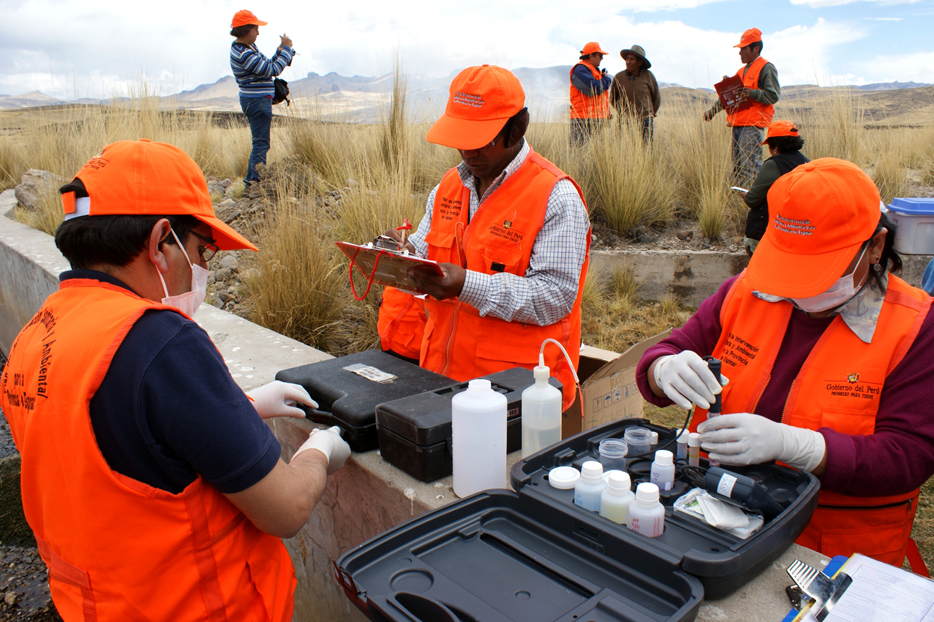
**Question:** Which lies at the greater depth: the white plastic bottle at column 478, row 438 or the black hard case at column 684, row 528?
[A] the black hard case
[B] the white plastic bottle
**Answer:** B

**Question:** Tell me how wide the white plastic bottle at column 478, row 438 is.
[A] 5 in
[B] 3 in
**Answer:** B

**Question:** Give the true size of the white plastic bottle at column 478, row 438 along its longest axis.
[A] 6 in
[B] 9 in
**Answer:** A

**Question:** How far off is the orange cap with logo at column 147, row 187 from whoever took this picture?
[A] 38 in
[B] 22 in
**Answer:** A

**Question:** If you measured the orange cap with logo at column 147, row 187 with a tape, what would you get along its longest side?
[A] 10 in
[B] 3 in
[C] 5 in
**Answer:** A

